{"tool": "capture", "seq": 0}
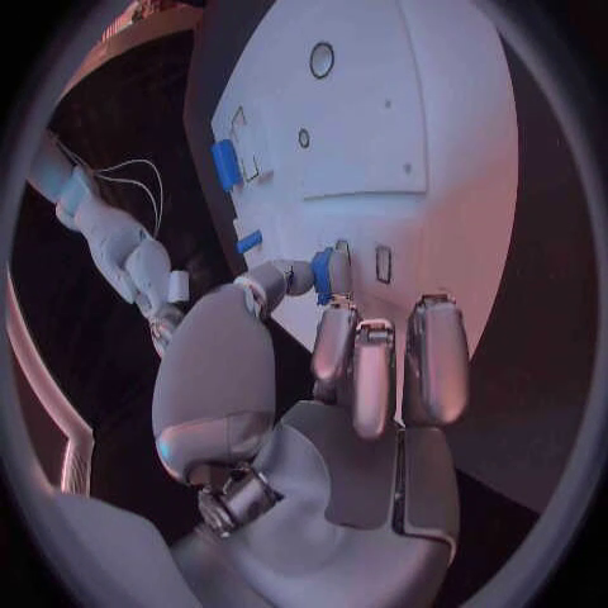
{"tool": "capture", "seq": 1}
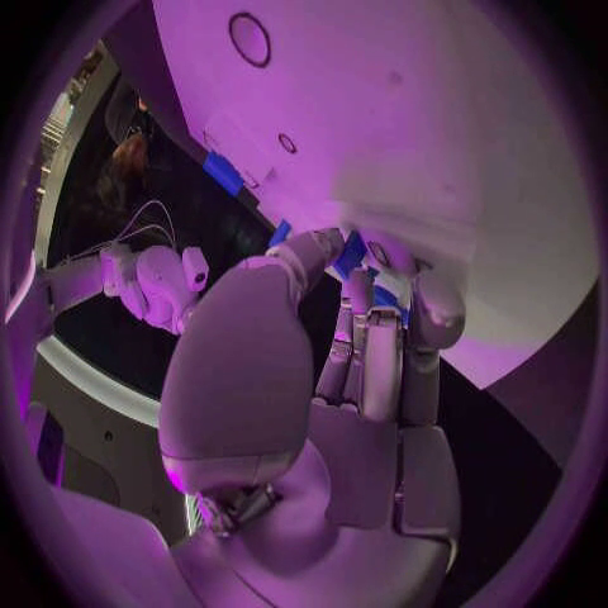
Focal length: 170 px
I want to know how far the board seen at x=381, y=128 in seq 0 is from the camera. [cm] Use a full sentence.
Judging by eye, the board seen at x=381, y=128 in seq 0 is 7.1 cm from the camera.

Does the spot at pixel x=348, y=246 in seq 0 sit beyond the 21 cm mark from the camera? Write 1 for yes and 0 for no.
0

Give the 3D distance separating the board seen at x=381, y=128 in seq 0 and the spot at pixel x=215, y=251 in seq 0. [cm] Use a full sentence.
As the crow flies, the board seen at x=381, y=128 in seq 0 to the spot at pixel x=215, y=251 in seq 0 is 65.6 cm.

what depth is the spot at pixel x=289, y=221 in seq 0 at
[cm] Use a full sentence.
From the lens, the spot at pixel x=289, y=221 in seq 0 is about 18.3 cm away.

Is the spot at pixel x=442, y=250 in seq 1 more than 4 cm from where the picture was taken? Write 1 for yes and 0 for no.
1

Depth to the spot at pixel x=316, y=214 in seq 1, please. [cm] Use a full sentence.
The depth at the spot at pixel x=316, y=214 in seq 1 is 15.4 cm.

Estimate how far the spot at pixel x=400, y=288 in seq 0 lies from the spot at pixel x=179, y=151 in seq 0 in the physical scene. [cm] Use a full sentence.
The estimated distance from the spot at pixel x=400, y=288 in seq 0 to the spot at pixel x=179, y=151 in seq 0 is 72.8 cm.

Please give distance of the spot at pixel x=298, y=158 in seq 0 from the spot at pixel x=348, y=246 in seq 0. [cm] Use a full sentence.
The Euclidean distance from the spot at pixel x=298, y=158 in seq 0 to the spot at pixel x=348, y=246 in seq 0 measures 7.8 cm.

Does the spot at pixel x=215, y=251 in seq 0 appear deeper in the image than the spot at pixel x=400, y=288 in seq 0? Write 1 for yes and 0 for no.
1

